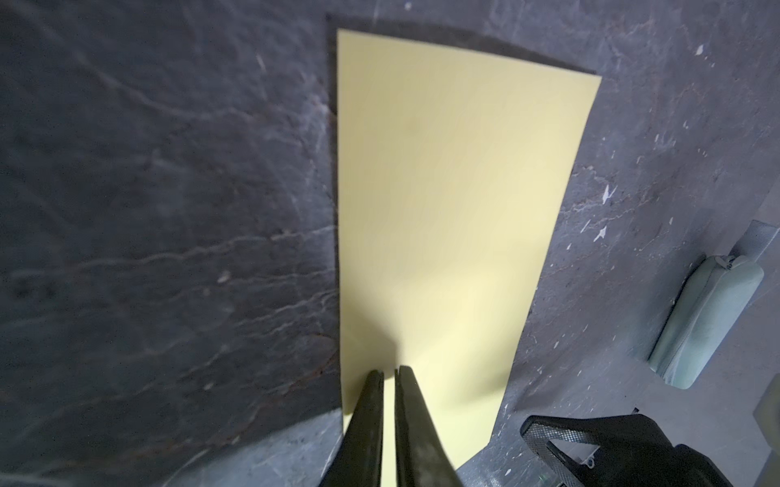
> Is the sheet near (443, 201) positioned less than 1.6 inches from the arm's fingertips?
No.
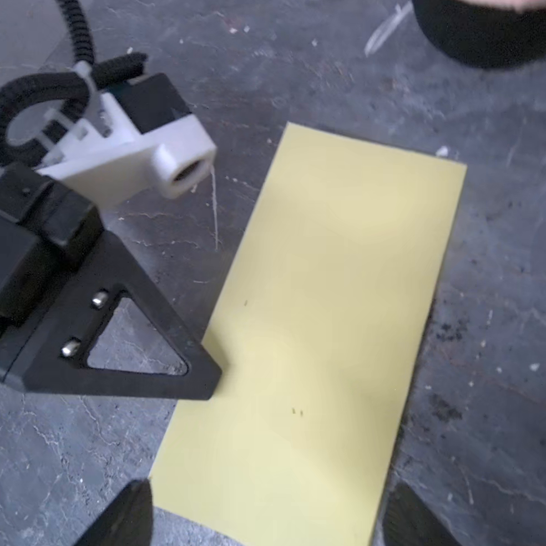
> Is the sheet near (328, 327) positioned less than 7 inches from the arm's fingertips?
Yes.
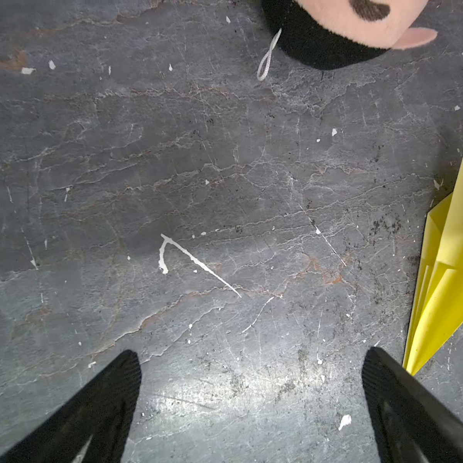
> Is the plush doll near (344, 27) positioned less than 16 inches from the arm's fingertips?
Yes.
